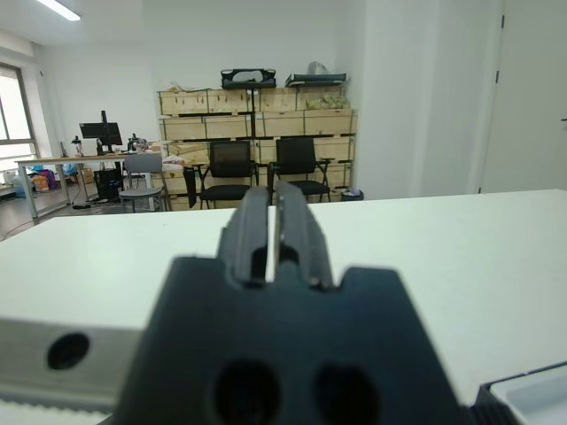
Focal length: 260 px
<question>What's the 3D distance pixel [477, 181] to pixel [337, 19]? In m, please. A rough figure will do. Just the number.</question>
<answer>2.6</answer>
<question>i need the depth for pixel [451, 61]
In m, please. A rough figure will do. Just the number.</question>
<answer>2.3</answer>
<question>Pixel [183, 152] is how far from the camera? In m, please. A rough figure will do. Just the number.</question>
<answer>3.2</answer>
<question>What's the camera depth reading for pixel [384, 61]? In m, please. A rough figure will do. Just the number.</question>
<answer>2.6</answer>
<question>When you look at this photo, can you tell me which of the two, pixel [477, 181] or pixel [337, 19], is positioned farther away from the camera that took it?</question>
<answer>pixel [337, 19]</answer>
